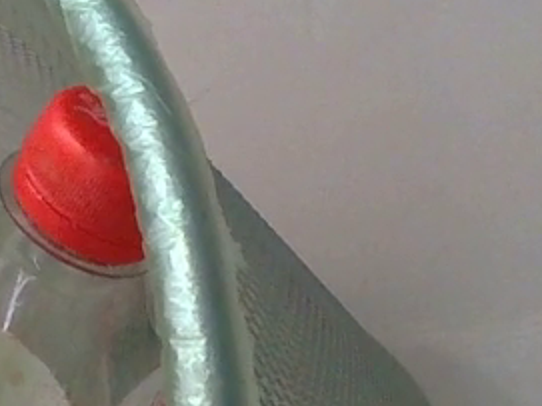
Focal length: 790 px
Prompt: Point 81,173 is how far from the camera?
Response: 12.2 centimetres

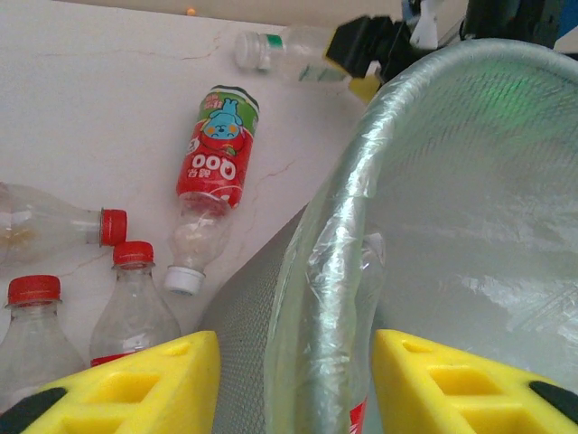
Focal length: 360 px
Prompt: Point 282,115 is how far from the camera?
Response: 45.2 centimetres

